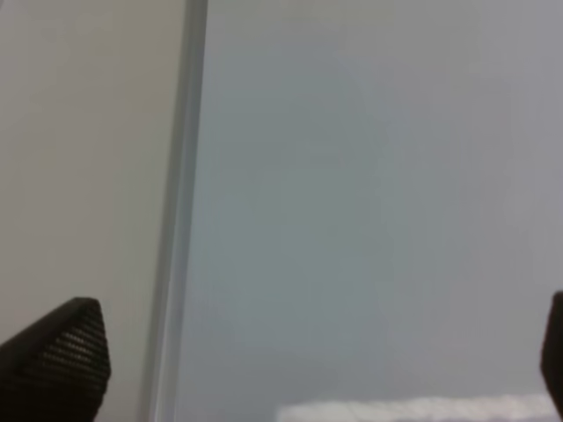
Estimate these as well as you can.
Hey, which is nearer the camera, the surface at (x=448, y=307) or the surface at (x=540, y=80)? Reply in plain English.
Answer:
The surface at (x=448, y=307), it seems.
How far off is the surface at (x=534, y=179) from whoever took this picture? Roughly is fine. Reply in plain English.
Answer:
The camera is 16 inches from the surface at (x=534, y=179).
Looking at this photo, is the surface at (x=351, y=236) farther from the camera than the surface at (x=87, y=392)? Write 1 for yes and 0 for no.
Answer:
1
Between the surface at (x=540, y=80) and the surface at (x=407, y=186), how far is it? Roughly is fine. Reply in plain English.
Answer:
Roughly 6 inches.
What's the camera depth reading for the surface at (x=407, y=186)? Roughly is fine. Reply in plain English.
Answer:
Maybe 16 inches.
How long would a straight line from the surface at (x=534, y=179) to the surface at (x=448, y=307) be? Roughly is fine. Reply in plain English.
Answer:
approx 5 inches
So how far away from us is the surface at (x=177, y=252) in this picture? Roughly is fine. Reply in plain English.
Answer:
Around 16 inches.
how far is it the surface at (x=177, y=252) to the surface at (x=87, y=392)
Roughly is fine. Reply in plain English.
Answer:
Somewhere around 11 inches.
